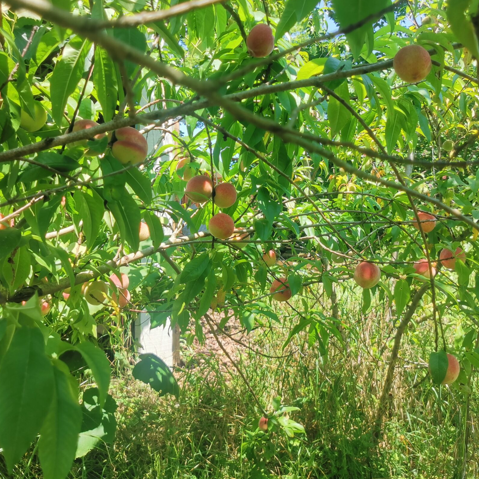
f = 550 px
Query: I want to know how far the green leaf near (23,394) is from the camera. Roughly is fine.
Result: 38 cm
